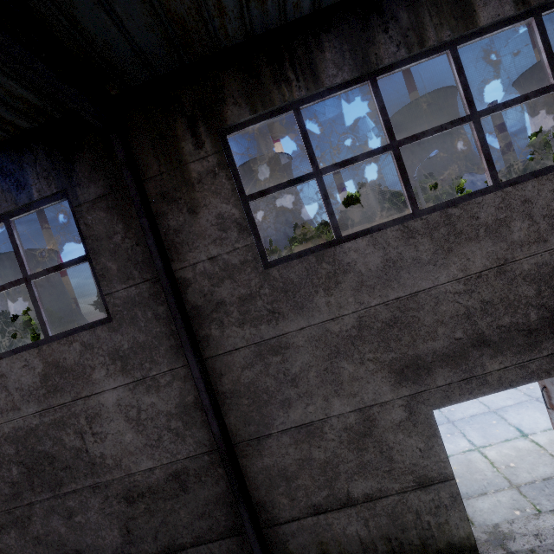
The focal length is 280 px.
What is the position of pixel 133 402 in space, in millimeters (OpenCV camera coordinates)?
(-2160, 1899, 4176)

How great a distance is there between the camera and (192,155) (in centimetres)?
396

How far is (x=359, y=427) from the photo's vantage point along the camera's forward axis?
3.94 meters

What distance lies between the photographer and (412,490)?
154 inches

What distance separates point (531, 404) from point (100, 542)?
901cm

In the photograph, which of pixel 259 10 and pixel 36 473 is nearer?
pixel 259 10

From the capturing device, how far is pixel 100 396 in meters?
4.21

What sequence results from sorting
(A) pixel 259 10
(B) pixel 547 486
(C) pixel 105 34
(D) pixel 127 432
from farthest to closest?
(B) pixel 547 486
(D) pixel 127 432
(A) pixel 259 10
(C) pixel 105 34

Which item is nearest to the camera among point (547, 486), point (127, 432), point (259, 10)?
point (259, 10)

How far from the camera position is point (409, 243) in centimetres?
378

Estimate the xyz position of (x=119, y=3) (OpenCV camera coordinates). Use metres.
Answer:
(-1.70, -2.95, 2.98)

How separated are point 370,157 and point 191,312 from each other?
11.0 ft

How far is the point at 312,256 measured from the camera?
3889mm

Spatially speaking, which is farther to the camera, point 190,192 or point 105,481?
point 105,481

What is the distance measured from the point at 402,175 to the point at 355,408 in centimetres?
332

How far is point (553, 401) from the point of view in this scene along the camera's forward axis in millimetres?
4824

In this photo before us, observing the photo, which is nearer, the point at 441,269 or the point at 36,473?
the point at 441,269

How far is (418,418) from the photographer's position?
152 inches

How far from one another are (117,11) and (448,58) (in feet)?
13.6

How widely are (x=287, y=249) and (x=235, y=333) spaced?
1890 cm

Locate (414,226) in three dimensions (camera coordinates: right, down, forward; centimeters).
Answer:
(187, -69, 377)

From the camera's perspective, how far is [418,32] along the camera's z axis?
3.66 meters

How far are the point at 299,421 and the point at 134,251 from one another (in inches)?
136
